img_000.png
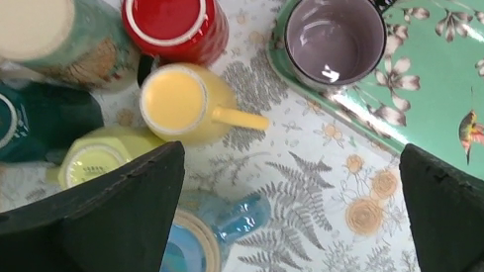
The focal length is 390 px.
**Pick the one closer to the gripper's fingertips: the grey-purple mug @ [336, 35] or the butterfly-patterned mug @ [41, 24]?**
the butterfly-patterned mug

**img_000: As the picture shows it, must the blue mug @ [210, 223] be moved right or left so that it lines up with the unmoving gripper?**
right

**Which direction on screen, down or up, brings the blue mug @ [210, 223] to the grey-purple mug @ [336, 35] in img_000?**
up

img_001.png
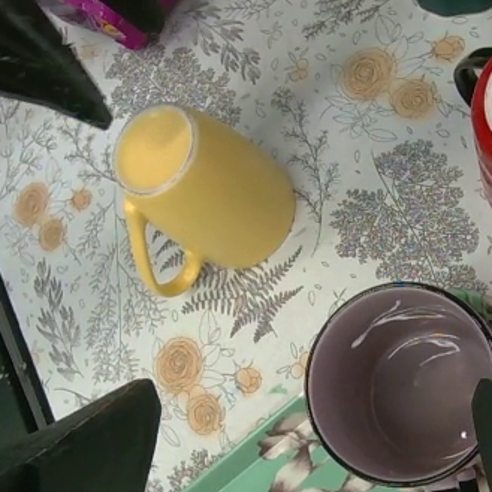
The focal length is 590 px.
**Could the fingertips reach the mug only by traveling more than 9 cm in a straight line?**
yes

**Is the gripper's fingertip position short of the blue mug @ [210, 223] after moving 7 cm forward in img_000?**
no

